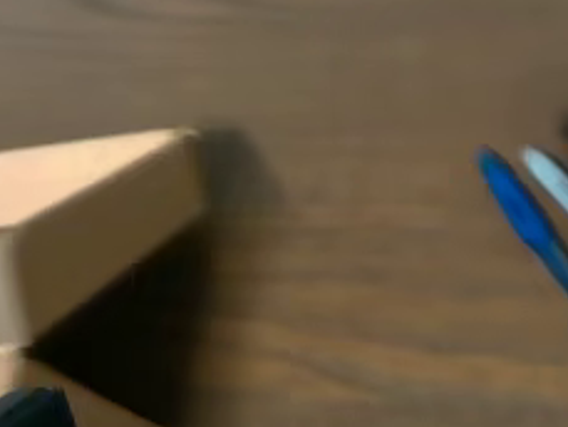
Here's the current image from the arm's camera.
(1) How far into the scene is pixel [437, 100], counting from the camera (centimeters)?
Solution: Close to 38.7 cm.
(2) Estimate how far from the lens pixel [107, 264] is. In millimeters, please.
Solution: About 346 mm.
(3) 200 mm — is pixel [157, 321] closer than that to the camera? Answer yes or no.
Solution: No
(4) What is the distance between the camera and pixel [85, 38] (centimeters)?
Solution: That's 51.0 cm.
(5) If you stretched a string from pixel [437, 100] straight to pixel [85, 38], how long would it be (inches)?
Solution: Roughly 9.2 in in a straight line.
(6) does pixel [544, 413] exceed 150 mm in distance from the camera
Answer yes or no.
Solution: Yes
